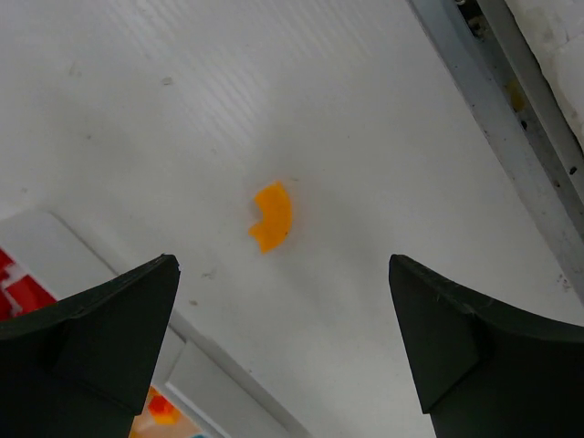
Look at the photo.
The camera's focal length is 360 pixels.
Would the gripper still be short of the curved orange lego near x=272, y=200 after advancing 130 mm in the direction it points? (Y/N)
N.

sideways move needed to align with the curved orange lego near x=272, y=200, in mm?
Left: 6 mm.

